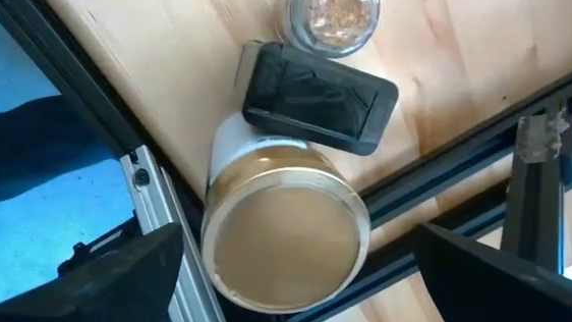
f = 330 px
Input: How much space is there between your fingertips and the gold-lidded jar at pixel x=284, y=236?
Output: 0.007 metres
